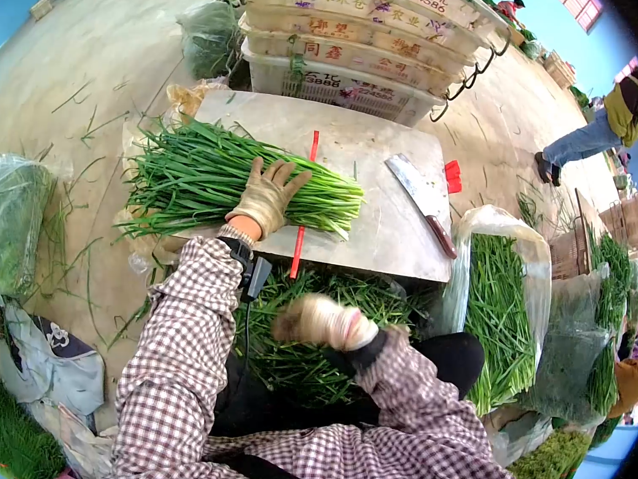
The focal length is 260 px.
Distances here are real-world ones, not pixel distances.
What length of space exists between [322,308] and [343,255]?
172 mm

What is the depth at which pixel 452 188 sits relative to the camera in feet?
2.107

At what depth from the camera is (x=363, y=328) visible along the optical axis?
355mm

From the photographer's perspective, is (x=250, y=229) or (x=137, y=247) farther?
(x=137, y=247)

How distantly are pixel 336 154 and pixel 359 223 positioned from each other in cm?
17.5

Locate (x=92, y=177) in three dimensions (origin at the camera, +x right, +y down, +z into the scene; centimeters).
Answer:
(-92.7, -27.4, 74.3)

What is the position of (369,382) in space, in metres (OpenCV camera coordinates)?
(0.078, 0.203, 0.329)

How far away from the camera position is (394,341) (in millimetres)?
345

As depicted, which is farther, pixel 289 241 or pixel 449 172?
pixel 449 172

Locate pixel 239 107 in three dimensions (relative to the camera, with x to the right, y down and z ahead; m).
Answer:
(-0.194, -0.340, 0.579)

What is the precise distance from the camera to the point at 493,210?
0.591m

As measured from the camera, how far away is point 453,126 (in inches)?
47.82

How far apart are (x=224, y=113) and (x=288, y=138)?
0.181 meters

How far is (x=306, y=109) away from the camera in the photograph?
24.32 inches

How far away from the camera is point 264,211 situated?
40.3cm

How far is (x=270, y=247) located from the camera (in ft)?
1.644

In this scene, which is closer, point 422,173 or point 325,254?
point 325,254

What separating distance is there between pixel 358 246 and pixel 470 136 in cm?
122.0

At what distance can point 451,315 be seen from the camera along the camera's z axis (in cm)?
56.2

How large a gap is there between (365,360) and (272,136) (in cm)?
50.7

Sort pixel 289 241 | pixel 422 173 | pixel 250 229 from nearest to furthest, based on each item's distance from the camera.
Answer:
1. pixel 250 229
2. pixel 289 241
3. pixel 422 173

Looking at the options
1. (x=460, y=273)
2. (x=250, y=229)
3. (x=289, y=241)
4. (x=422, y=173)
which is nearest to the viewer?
(x=250, y=229)

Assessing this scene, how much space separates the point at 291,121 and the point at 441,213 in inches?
17.31
